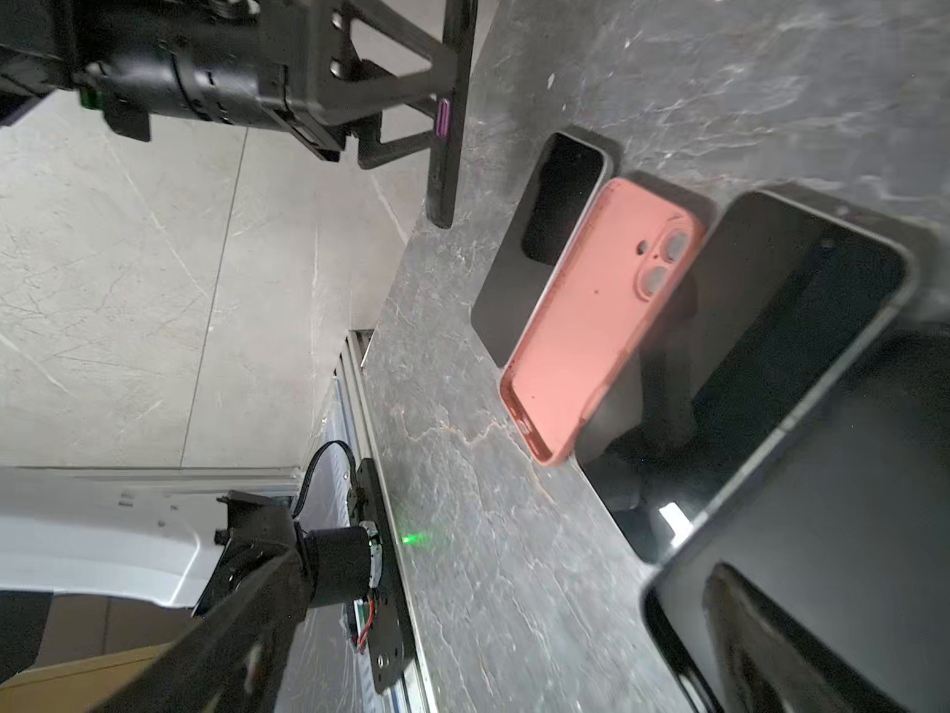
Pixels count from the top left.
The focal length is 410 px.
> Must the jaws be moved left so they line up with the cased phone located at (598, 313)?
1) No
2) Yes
1) No
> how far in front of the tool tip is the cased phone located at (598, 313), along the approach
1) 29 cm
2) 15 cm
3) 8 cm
2) 15 cm
